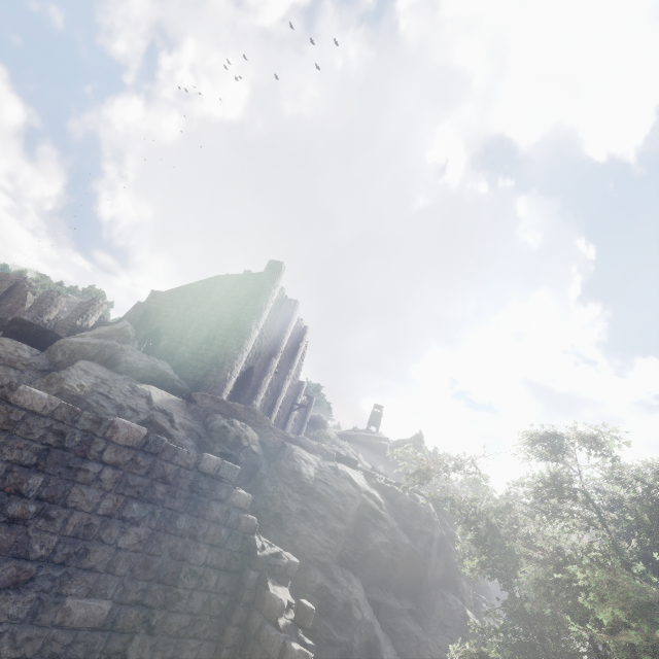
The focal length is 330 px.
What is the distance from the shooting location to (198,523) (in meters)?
7.45

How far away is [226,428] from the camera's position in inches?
621

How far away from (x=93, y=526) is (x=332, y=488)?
11.8 m

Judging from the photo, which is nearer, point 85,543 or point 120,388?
point 85,543

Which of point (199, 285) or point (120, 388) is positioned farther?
point (199, 285)

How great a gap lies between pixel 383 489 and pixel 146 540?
1488 centimetres

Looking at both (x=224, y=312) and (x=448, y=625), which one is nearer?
(x=448, y=625)

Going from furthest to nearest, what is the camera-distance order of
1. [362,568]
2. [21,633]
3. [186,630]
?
[362,568]
[186,630]
[21,633]

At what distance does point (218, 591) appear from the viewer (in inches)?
297

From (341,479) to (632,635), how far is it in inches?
573

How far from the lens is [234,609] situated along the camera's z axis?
7.56 meters

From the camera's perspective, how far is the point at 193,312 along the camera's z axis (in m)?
25.8

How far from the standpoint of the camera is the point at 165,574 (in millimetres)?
6887

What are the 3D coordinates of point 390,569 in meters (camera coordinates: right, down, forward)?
(2.95, 11.58, 15.88)

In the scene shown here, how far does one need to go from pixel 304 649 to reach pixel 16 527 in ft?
18.3

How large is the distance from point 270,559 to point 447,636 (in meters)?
13.5

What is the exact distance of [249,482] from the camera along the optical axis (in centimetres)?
1570

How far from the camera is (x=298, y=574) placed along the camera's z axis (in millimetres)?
13648

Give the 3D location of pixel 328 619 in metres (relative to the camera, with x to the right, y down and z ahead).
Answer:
(-0.02, 11.00, 12.51)

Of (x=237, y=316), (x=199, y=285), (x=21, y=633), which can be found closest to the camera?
(x=21, y=633)

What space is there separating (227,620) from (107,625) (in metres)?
2.54

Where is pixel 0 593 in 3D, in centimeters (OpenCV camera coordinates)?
(-529, 425, 530)

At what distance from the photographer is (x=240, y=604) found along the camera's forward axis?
7.53 m
